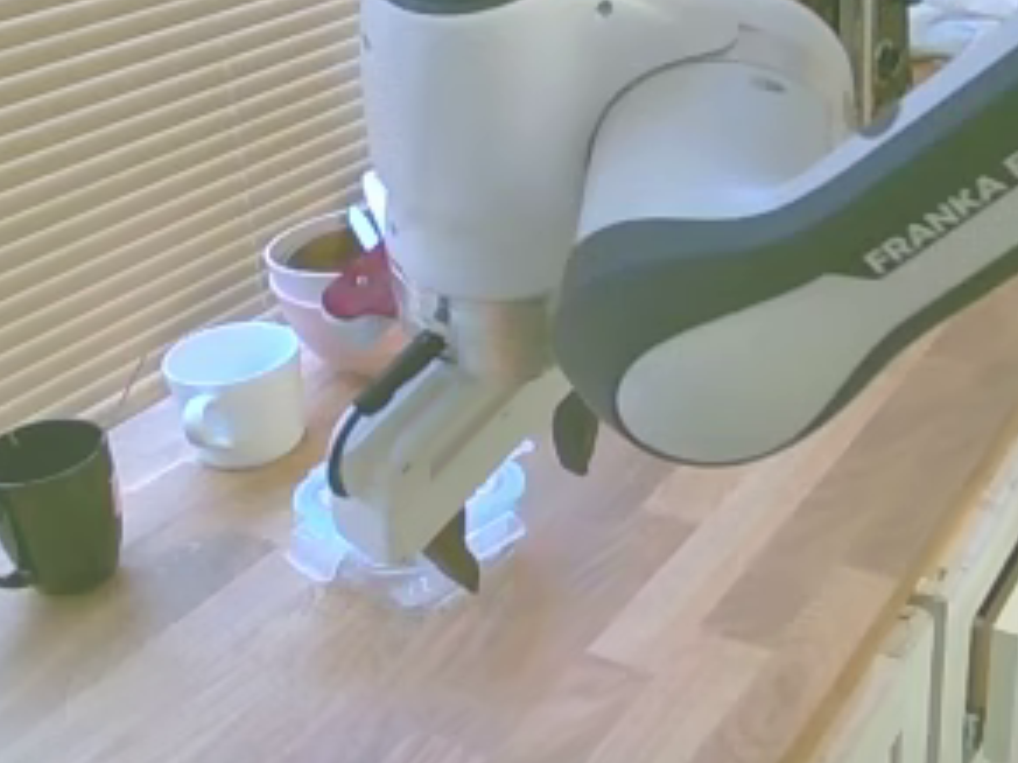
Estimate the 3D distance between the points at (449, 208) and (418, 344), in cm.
8.1
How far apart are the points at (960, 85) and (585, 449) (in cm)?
39.2
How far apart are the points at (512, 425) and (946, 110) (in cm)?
29.8
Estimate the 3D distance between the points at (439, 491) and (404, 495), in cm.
2.8
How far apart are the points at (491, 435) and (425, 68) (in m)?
0.204
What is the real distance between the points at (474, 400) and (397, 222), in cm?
8.7
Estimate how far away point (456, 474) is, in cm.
59.8
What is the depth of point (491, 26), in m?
0.440
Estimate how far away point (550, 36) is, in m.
0.449
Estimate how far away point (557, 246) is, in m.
0.524
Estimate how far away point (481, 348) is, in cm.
55.1
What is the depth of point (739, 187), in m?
0.427
